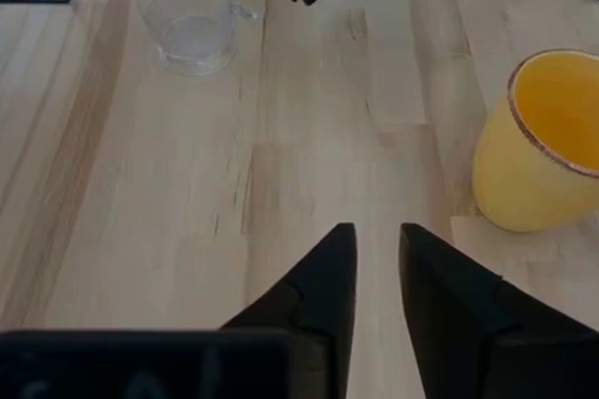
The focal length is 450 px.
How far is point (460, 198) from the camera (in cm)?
32.7
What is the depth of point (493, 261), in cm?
30.4
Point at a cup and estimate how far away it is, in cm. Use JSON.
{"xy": [578, 138], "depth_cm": 29.0}
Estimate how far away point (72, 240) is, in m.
0.29
